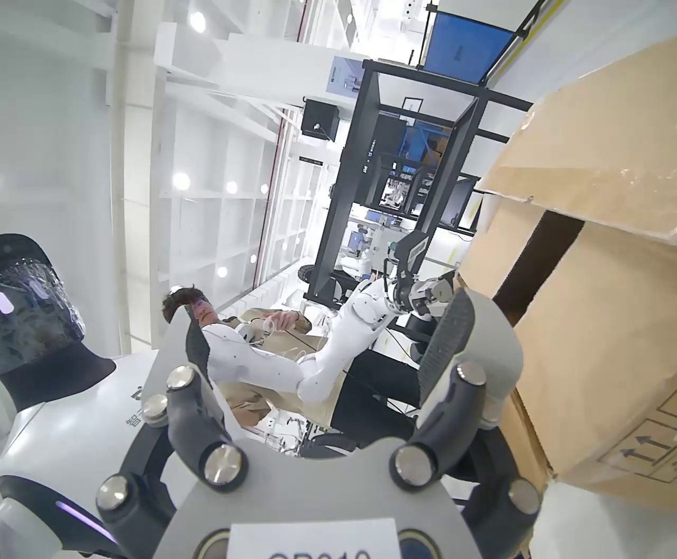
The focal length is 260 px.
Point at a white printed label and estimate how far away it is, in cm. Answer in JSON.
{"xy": [351, 538], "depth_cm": 4.6}
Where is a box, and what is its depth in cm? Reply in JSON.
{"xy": [574, 255], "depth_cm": 16.2}
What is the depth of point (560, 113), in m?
0.216
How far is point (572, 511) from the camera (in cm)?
24.2
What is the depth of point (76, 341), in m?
0.398
